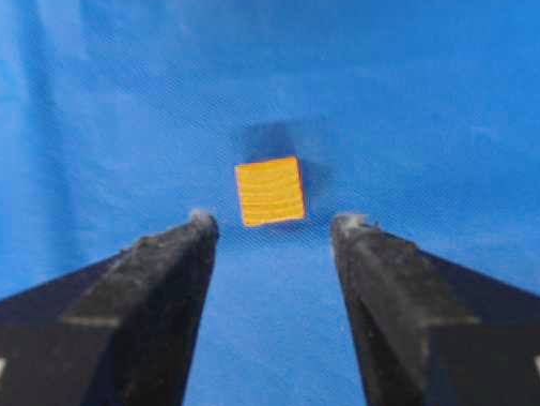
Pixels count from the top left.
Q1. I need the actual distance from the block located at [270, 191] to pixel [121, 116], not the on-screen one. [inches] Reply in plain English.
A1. 3.1 inches

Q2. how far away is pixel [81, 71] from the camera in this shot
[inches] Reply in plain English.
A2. Maybe 12.0 inches.

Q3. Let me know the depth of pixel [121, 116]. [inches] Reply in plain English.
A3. Looks like 12.0 inches.

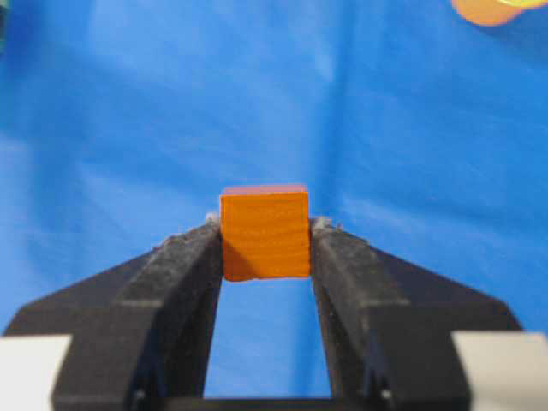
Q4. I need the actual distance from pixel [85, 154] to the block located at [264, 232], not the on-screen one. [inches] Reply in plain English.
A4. 10.2 inches

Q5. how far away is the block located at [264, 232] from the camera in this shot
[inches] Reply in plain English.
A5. Maybe 6.1 inches.

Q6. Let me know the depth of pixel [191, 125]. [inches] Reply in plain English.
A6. Looks like 14.9 inches.

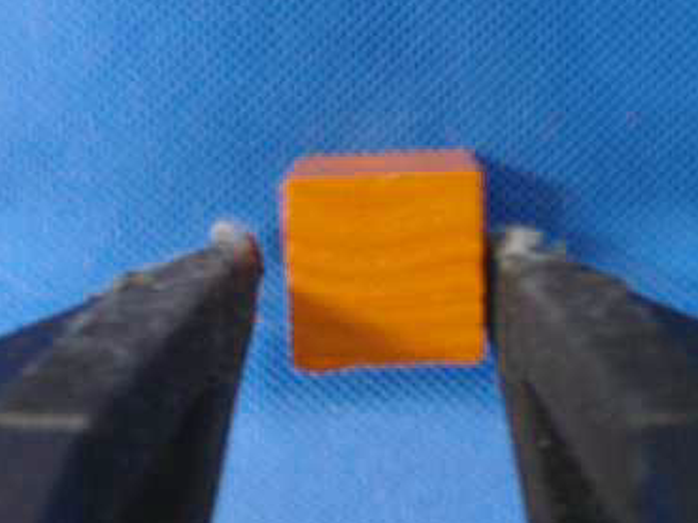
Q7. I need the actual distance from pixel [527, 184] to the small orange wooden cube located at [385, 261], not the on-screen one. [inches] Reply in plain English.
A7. 1.0 inches

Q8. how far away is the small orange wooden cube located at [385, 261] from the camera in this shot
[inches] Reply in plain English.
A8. Maybe 6.5 inches.

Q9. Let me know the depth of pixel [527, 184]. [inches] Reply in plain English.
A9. Looks like 6.9 inches.

